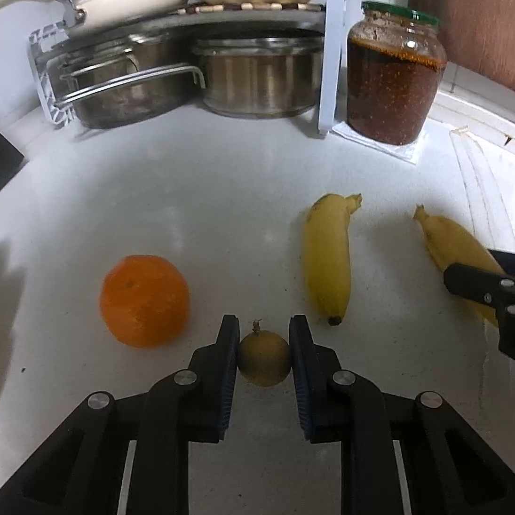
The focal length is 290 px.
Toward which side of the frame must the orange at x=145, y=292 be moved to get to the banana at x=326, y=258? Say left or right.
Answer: right
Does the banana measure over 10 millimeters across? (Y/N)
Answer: Y
